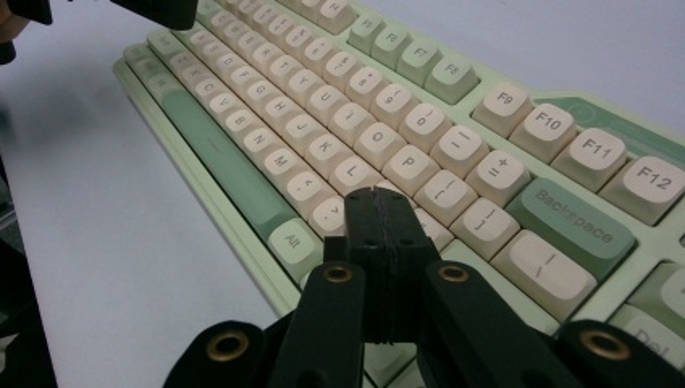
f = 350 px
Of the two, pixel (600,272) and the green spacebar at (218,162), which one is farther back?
the green spacebar at (218,162)

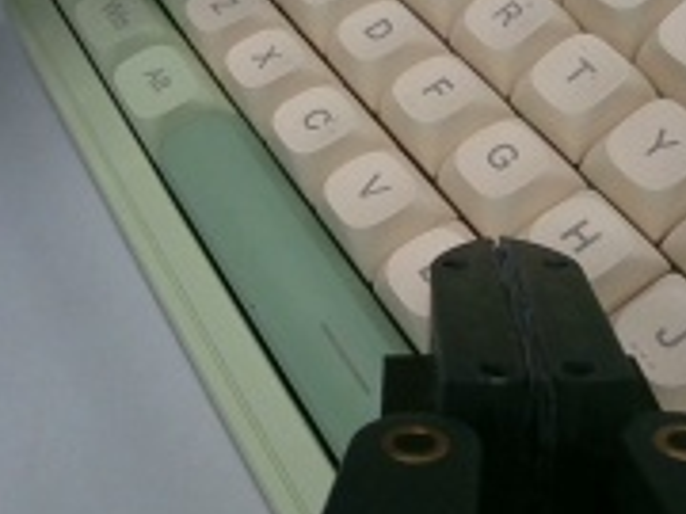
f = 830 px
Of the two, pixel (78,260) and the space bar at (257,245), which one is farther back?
pixel (78,260)

